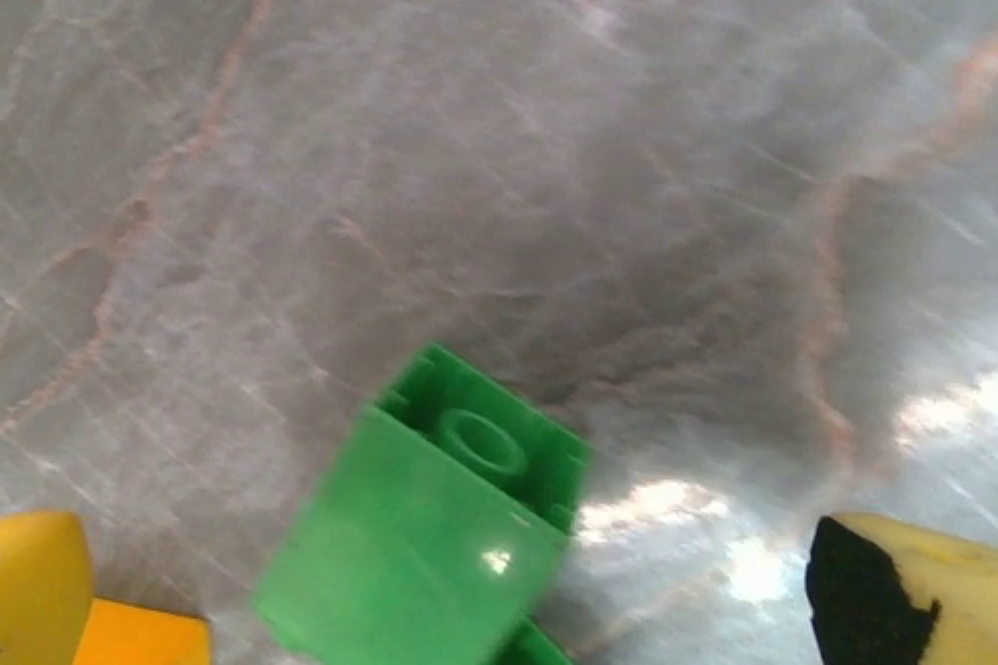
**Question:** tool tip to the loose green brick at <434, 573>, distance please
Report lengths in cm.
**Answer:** 1.2 cm.

